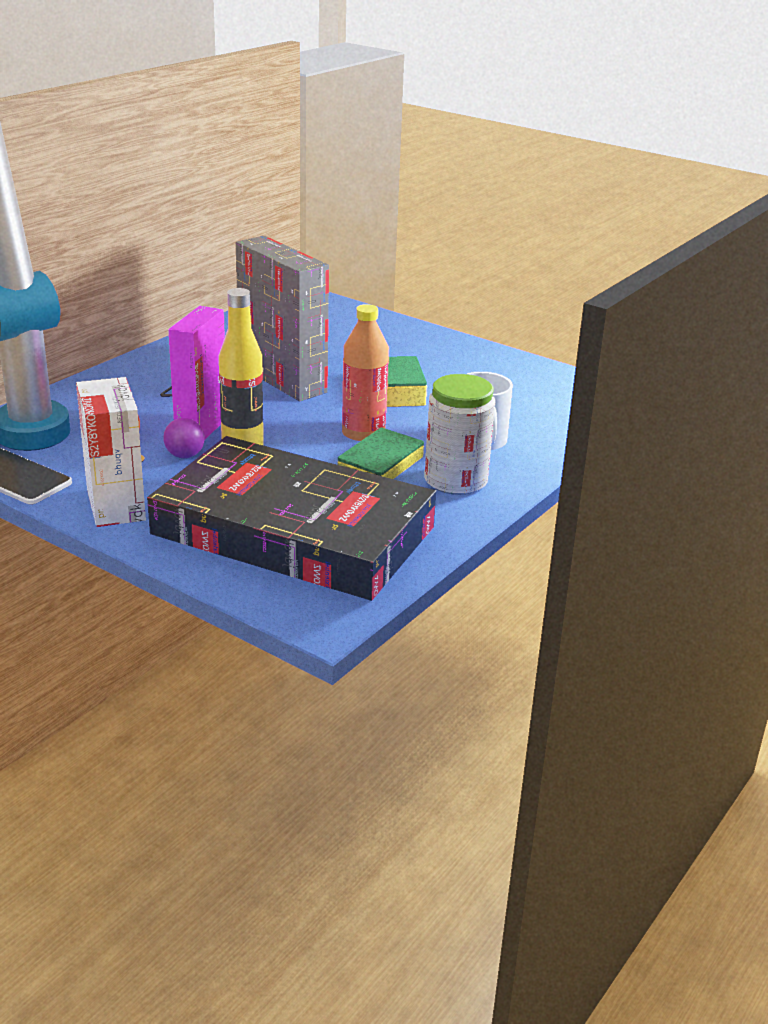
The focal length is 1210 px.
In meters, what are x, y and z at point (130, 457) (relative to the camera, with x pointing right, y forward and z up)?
(-0.315, 1.504, 0.068)

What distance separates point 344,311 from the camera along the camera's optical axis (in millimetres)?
2193

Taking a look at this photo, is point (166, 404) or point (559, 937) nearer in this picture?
point (559, 937)

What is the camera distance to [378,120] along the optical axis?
3.220m

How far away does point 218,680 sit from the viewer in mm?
2321

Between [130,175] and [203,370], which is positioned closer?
[203,370]

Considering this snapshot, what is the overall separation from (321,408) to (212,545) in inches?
16.88

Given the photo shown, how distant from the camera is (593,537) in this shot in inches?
42.30

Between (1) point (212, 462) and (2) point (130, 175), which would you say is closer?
(1) point (212, 462)

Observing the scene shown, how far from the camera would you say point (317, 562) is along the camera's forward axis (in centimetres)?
142.9

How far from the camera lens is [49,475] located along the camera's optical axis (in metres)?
1.631

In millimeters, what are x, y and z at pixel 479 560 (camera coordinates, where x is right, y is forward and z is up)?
(121, 1539, -62)

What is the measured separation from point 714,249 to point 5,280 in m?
0.953

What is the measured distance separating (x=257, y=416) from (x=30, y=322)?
32.9cm

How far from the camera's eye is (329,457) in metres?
1.719

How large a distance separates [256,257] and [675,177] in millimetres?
4098

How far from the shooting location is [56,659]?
6.930 feet
